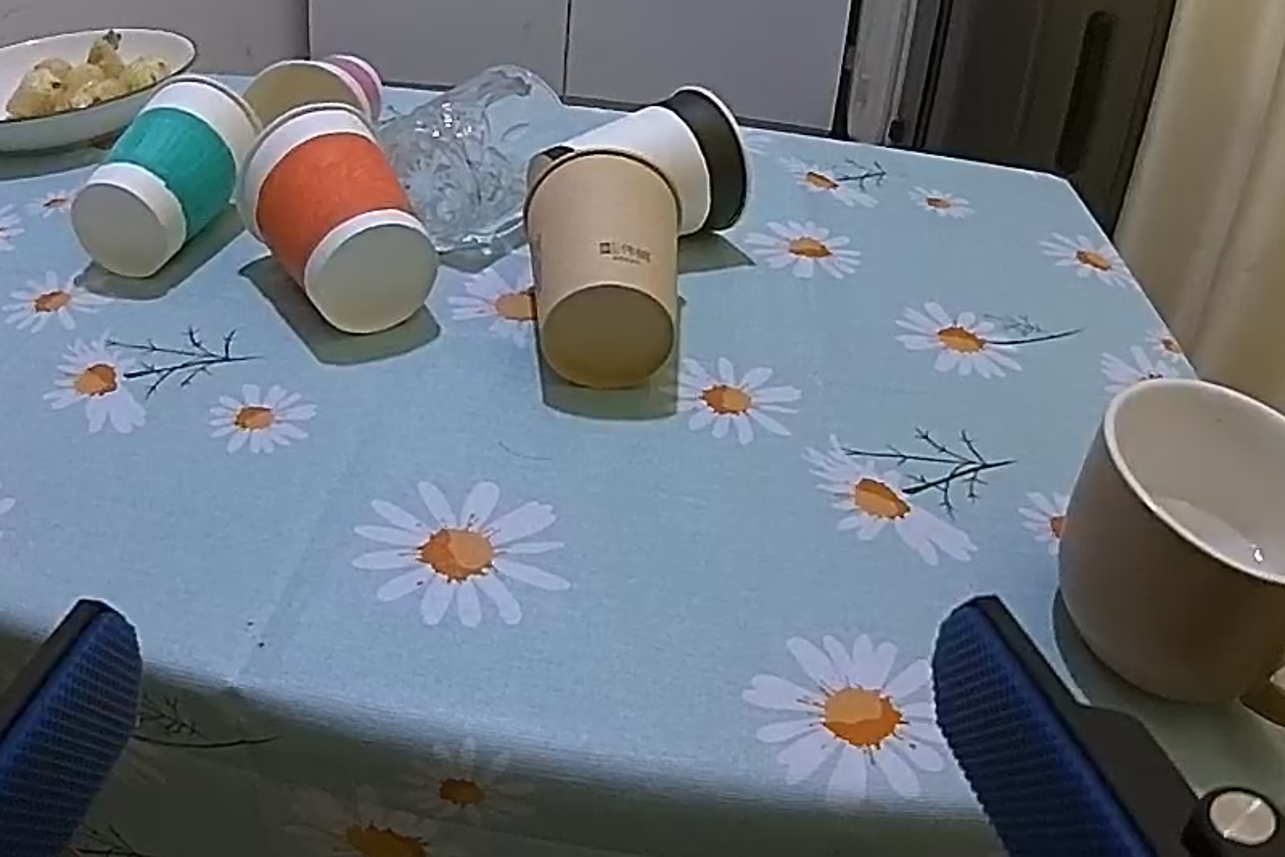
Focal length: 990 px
If the beige mug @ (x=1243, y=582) and the brown paper cup @ (x=600, y=213) swapped places, would the beige mug end up farther from the camera than it is now?
yes
If you cropped rows off the bottom of the photo one at a time, which of the beige mug or the orange-sleeved cup @ (x=322, y=198) would disappear first?
the beige mug
Say the beige mug is blown leftward. Does it drift toward the middle or the edge of the image?
the middle
If the beige mug were pushed directly toward the centre of the photo, which way would it move in the image, right or left?
left
Stretching a string straight from the camera to each, which of the beige mug or the brown paper cup @ (x=600, y=213) needs more string?
the brown paper cup
Which of the brown paper cup @ (x=600, y=213) or the orange-sleeved cup @ (x=322, y=198) could be slid right, as the camera sees it, without getting any closer to the other?
the brown paper cup
